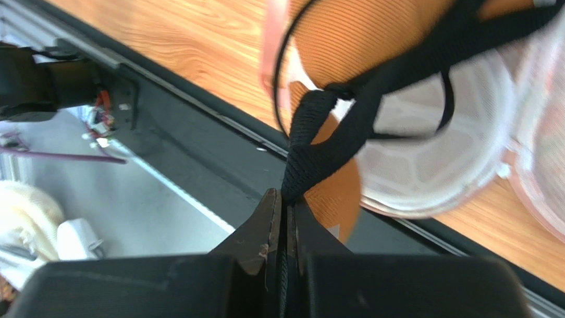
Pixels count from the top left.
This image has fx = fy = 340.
Q1. Give the depth of the point at (397, 162) relative to the camera.
A1. 27.3 cm.

Q2. Seen from the camera, which is farther off, the point at (401, 95) or the point at (211, 149)?
A2. The point at (211, 149).

Q3. Tell me how far it is between the point at (253, 57) and the point at (401, 95).
A3. 14.9 cm.

Q4. the point at (157, 88) vs the point at (390, 191), which is further away
A4. The point at (157, 88).

Q5. What's the z-distance of the point at (253, 57) from the camera?
A5. 32.9 cm.

Q6. Does the point at (456, 71) fall at a range of less than 30 cm from the camera?
A6. Yep.

